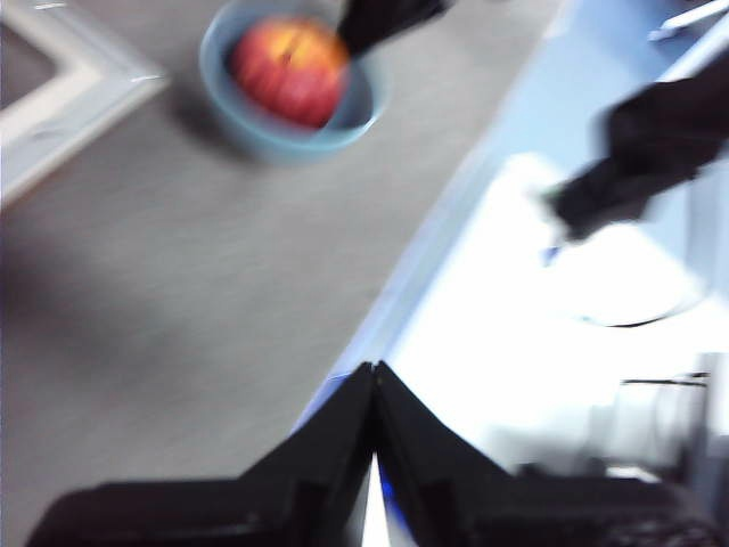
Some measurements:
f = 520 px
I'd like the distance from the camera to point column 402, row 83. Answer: 51.7 cm
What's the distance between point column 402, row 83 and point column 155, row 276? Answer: 30.8 cm
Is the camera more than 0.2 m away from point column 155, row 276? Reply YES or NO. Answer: YES
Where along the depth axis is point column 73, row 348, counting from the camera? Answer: 32.0 cm
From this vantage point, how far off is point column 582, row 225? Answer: 48.5 cm
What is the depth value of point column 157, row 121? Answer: 39.7 cm
